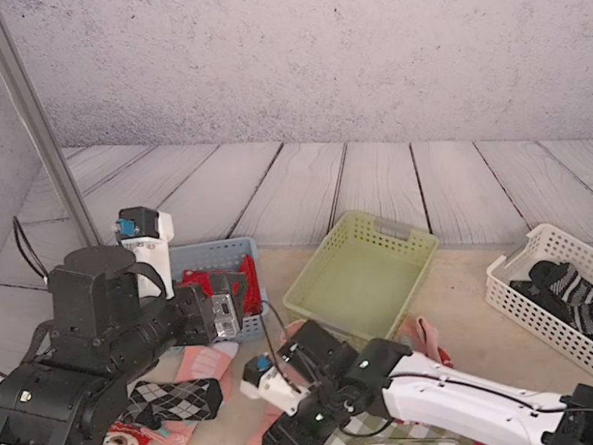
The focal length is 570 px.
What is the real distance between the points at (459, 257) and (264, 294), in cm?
44.8
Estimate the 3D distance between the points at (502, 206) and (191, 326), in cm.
82.2
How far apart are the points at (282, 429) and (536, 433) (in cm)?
33.0
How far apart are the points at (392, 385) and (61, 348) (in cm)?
31.9
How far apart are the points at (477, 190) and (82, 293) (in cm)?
89.7
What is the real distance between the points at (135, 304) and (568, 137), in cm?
89.6
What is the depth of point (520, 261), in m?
1.17
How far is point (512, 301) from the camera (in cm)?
107.3
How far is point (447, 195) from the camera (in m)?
1.18
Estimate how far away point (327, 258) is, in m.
1.18
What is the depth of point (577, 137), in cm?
107.2
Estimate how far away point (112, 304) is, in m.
0.47
